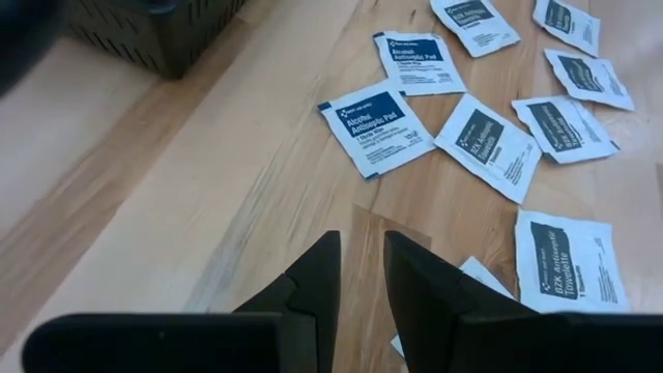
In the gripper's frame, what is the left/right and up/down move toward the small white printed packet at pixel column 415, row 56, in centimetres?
Shift 4.2 cm to the right and 6.2 cm up.

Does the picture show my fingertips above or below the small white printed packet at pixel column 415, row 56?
In the picture, the fingertips are below the small white printed packet at pixel column 415, row 56.

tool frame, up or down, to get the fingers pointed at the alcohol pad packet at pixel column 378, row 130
For pointing at the alcohol pad packet at pixel column 378, row 130, the required vertical shift in gripper coordinates is up.

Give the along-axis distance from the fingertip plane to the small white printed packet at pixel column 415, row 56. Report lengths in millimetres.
134 mm.

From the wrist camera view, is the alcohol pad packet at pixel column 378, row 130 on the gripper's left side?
No

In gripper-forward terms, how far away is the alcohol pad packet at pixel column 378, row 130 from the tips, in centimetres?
Around 8.6 cm to go.

